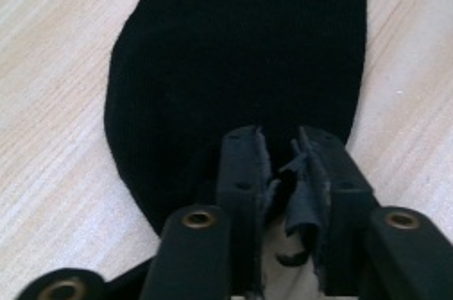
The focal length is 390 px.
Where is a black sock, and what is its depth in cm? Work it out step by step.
Location: (239, 56)
Edges: (110, 78), (360, 78)
Size in pixels = 360 - 110 = 250 px
Actual size ≈ 8.0 cm
Distance = focal length * actual size / size in pixels = 390 * 8.0 / 250 = 12.5 cm
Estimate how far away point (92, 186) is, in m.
0.12
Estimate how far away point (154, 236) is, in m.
0.10
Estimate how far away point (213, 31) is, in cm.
12.6
